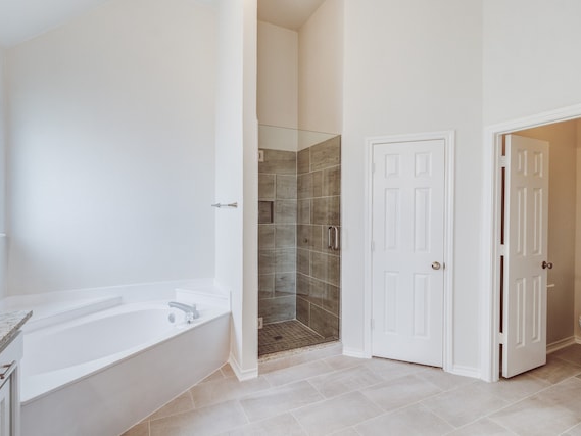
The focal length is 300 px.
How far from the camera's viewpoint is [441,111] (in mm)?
2590

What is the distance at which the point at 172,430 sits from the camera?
1.80 metres

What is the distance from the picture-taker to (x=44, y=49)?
2.45 metres

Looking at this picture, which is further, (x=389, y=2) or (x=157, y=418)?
(x=389, y=2)

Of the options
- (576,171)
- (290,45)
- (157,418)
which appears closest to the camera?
(157,418)

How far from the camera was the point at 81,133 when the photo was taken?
2.62 meters

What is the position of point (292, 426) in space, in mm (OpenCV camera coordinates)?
(9, 1314, 1879)

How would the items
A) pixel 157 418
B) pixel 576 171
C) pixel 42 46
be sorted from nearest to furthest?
pixel 157 418
pixel 42 46
pixel 576 171

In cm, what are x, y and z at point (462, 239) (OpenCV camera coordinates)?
(144, 18, 258)

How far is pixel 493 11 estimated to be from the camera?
2430mm

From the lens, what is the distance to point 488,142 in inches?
97.0

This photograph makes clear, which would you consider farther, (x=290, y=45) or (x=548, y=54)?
(x=290, y=45)

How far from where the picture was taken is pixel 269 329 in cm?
338

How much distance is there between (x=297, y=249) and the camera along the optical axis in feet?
11.8

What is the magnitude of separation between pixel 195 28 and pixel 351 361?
12.1 ft

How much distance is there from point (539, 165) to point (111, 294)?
13.3 feet

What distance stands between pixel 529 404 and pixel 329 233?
198 cm

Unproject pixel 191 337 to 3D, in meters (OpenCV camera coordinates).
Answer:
(-0.77, 0.93, 2.28)

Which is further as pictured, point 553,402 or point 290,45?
point 290,45

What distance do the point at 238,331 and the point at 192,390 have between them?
1.76ft

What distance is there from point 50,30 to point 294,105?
252 centimetres

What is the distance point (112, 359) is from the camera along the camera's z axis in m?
1.75

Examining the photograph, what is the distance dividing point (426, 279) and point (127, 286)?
110 inches
